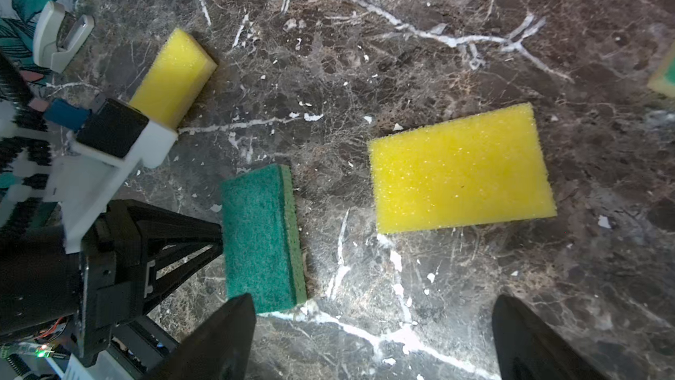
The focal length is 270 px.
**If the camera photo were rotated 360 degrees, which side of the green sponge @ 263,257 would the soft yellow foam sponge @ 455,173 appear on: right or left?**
right

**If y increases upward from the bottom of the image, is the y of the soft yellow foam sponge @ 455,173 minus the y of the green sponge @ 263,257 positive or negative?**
positive

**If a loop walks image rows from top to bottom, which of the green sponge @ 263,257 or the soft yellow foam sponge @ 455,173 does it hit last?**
the green sponge

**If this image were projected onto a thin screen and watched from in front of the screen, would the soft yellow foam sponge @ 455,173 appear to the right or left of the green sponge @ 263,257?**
right

